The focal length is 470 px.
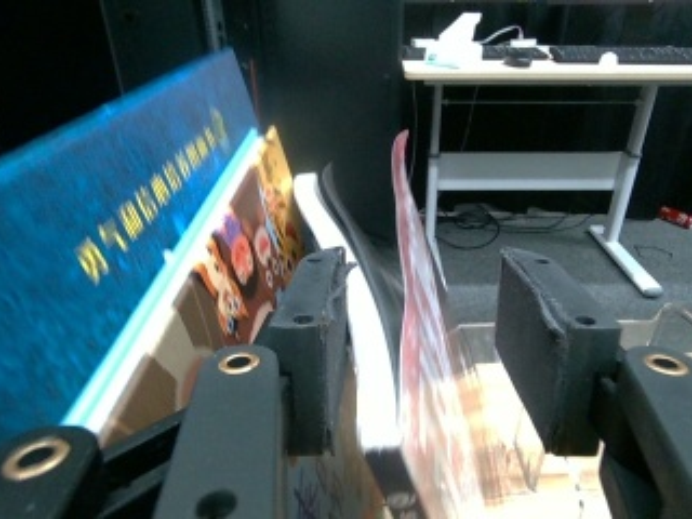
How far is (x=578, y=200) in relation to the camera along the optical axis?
6.727 ft

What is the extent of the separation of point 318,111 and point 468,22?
0.61 metres

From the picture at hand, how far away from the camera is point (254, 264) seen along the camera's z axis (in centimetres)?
15.9

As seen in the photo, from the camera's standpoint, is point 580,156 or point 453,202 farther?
point 453,202

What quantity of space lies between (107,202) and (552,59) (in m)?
1.50

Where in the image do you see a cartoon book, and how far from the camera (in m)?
[243,254], 0.151 m

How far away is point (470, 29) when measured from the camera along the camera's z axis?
1213 millimetres

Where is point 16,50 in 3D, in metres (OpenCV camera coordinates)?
(-0.670, -0.426, 1.003)

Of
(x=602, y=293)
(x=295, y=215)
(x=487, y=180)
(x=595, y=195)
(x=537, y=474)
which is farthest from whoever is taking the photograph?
(x=595, y=195)

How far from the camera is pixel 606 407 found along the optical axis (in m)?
0.07

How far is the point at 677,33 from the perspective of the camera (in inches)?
64.92

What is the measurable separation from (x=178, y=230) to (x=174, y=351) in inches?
1.61

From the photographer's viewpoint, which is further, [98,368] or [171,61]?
[171,61]

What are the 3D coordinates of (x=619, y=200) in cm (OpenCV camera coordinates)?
(104.8, -22.9, 172.3)

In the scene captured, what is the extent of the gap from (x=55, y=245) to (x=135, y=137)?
45 millimetres

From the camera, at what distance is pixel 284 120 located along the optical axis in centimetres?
178.5

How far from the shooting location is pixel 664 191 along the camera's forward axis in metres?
1.98

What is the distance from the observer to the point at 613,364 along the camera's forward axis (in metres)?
0.07
